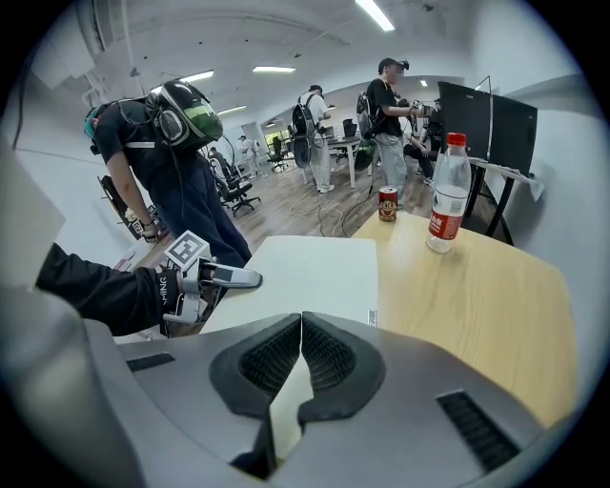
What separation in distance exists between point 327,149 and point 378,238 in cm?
220.6

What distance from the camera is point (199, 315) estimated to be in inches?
7.39

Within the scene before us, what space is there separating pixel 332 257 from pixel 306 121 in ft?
7.329

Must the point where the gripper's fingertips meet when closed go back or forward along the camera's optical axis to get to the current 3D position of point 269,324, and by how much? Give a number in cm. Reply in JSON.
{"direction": "back", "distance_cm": 2.2}

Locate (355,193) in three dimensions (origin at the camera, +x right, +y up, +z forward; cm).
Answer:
(80.4, 72.4, 206.0)

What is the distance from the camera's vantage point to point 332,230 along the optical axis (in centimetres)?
154.1

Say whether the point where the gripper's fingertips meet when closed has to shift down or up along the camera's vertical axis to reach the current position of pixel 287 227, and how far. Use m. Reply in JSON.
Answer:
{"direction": "up", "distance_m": 0.224}

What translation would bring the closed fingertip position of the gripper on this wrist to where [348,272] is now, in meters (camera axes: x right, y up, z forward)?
(0.078, 0.003, 0.113)

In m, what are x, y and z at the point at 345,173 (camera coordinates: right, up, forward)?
(0.906, 1.425, 2.854)

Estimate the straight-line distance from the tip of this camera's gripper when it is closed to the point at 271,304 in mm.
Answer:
112

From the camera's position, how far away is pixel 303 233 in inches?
64.87

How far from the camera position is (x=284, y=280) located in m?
0.233

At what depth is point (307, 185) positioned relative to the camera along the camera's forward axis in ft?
9.323

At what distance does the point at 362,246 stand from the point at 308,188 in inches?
104.75

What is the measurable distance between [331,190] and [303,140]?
90.8 centimetres

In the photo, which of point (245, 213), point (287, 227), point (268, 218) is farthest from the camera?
point (245, 213)

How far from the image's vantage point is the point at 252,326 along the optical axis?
8.1 cm

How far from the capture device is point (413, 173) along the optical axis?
218.9 cm

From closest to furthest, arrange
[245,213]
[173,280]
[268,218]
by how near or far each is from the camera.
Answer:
[173,280] < [268,218] < [245,213]

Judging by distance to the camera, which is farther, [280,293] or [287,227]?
[287,227]

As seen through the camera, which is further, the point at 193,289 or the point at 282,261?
the point at 282,261

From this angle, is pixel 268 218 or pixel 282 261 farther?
pixel 268 218

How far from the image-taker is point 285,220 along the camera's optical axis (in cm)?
198.8

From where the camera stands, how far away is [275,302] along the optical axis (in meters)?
0.203

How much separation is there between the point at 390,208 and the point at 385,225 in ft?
0.158

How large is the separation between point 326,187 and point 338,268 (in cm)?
228.8

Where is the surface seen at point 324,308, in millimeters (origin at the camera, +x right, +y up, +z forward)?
(28, -87, 175)
